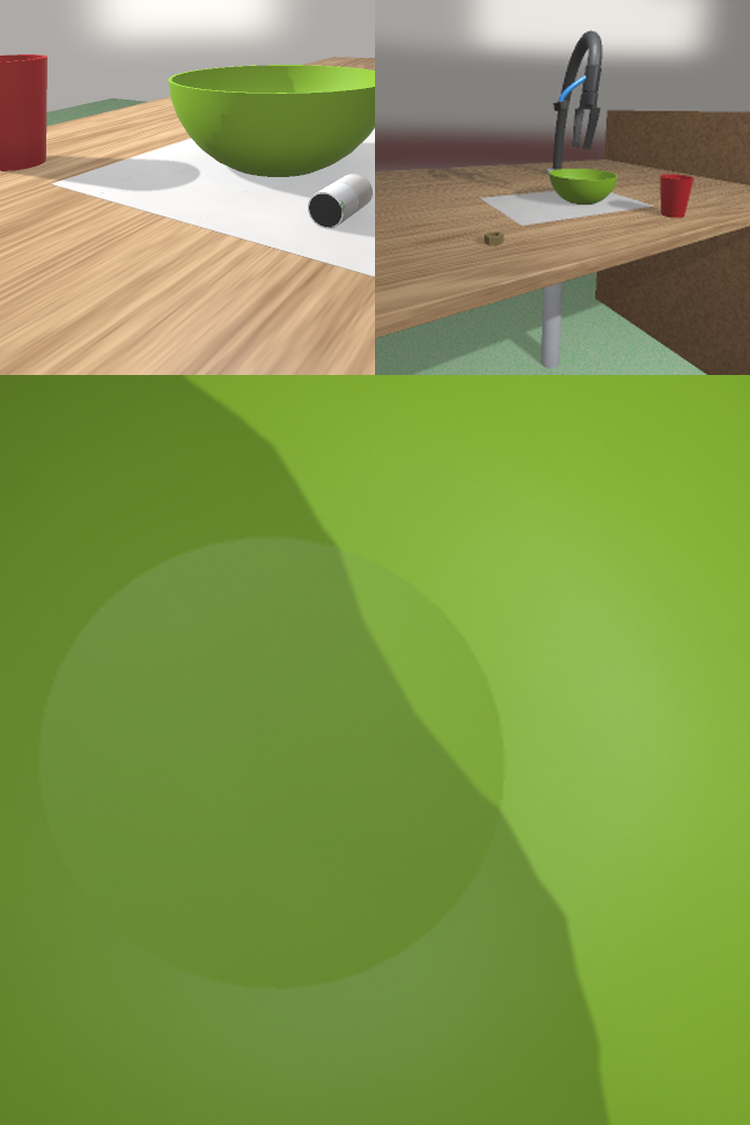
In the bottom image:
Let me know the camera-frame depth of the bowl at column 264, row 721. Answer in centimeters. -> Around 26.1 cm
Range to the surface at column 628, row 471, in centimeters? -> Around 22.9 cm
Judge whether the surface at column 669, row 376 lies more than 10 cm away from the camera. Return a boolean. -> True
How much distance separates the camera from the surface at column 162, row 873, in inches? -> Around 10.5 in
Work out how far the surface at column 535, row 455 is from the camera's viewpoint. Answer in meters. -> Around 0.236 m
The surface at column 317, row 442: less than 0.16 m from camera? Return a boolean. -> False
